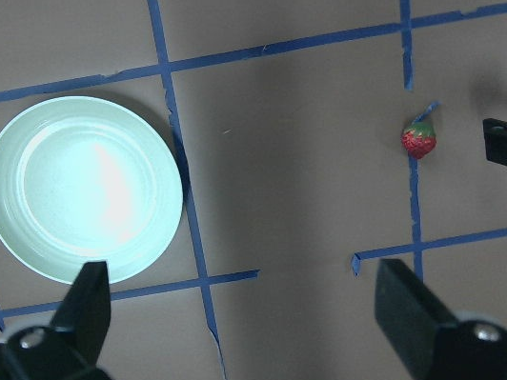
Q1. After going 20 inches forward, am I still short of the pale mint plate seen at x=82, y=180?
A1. no

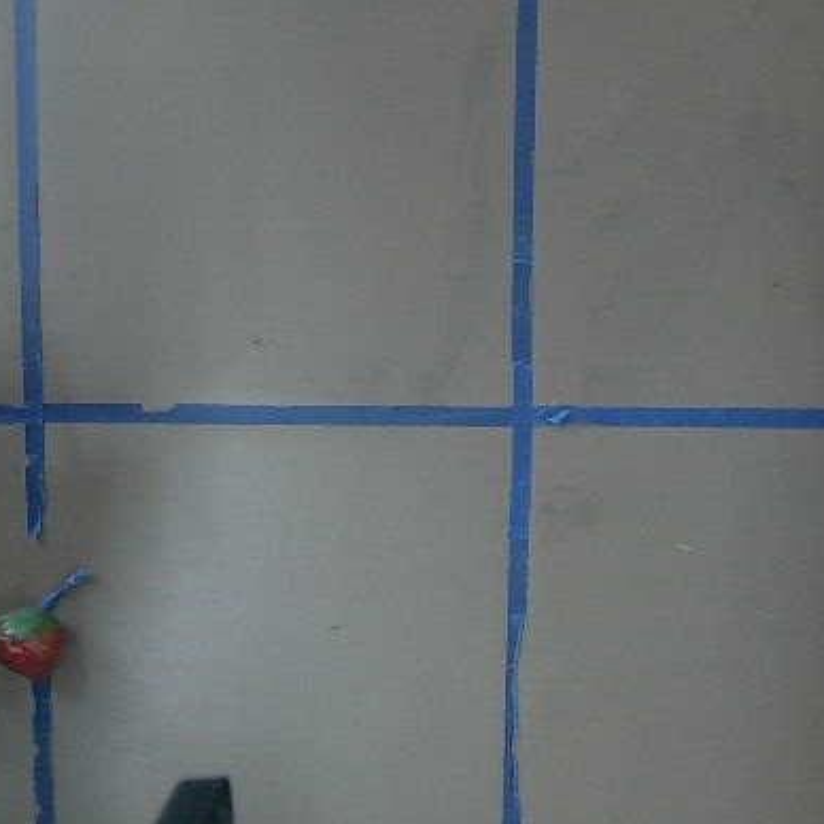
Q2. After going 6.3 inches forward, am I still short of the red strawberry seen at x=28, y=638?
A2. yes

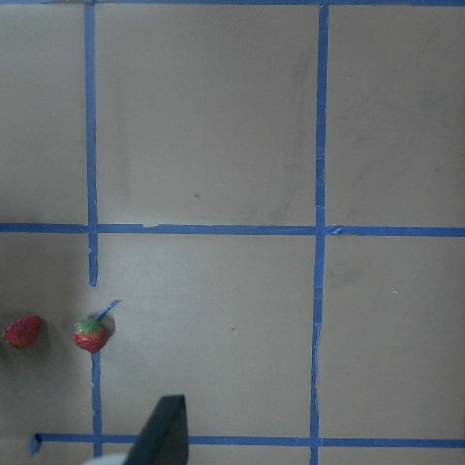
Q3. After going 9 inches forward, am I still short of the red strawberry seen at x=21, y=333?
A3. yes

